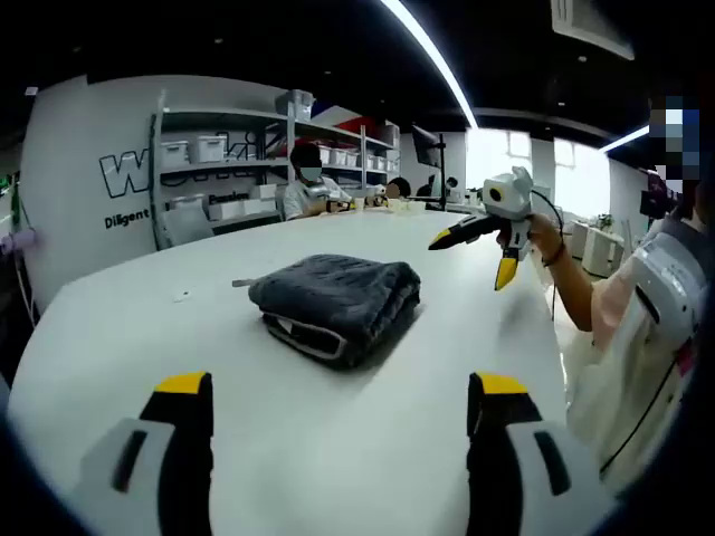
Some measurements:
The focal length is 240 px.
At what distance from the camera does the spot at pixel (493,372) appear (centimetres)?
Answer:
19.5 centimetres.
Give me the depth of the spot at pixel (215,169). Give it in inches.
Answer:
92.4 inches.
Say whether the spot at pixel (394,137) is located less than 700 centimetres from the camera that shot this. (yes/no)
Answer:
Yes.
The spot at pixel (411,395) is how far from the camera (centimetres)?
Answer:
18.2 centimetres.
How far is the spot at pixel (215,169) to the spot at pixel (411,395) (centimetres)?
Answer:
308.7 centimetres.
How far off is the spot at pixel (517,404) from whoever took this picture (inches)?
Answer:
2.6 inches.
